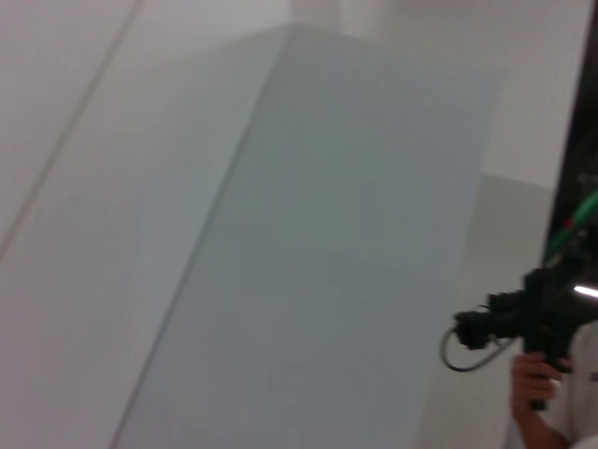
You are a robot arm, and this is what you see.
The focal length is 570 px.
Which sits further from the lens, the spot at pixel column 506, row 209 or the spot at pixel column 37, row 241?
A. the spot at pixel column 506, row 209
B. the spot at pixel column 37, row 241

A.

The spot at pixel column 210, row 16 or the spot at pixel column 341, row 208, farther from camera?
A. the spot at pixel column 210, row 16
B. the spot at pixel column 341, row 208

B.

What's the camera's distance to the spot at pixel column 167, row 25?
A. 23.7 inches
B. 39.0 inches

A.

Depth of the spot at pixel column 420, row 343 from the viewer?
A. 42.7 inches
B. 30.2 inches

B.

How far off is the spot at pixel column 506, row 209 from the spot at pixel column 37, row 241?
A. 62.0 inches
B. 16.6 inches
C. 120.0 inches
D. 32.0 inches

A.

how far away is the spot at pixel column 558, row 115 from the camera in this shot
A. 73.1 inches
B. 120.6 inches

A.

